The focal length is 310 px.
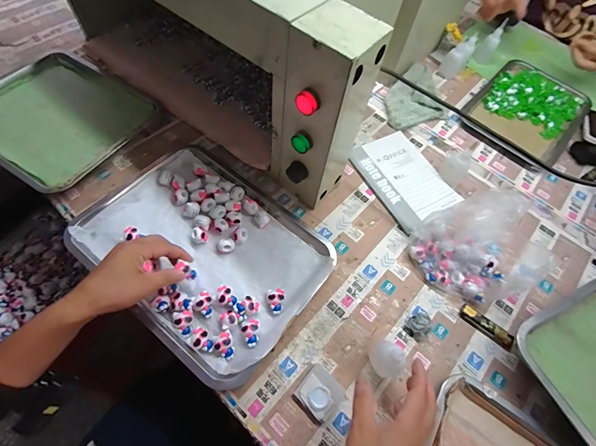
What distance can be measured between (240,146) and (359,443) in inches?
19.09

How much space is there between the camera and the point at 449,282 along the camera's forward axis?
1.601 ft

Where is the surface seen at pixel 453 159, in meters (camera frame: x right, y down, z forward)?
(0.280, -0.114, 0.562)

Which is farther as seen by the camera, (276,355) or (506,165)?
(506,165)

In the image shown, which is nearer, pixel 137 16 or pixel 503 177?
pixel 503 177

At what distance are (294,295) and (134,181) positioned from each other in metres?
0.321

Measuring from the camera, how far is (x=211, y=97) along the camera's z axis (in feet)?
2.053

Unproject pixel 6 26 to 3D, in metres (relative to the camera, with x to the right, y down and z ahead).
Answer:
(-0.683, -0.462, 0.730)

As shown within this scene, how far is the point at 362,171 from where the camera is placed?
1.909ft

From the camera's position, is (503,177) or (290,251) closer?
(290,251)

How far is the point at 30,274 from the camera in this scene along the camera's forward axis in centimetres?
64.3

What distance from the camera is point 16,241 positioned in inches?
27.27

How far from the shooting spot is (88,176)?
523mm

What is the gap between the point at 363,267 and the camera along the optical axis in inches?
19.66

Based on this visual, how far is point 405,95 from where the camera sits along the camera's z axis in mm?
678

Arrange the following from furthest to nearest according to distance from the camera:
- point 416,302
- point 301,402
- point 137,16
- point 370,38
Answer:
point 137,16 → point 416,302 → point 301,402 → point 370,38

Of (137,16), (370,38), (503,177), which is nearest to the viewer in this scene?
(370,38)

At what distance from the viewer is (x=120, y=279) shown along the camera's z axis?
1.158ft

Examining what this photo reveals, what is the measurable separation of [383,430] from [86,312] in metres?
0.330

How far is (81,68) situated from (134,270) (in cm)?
52.0

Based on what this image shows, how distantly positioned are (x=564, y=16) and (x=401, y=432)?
41.87 inches

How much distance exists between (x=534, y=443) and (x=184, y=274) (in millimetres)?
497

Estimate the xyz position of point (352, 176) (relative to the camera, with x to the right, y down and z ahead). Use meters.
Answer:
(0.102, -0.087, 0.582)
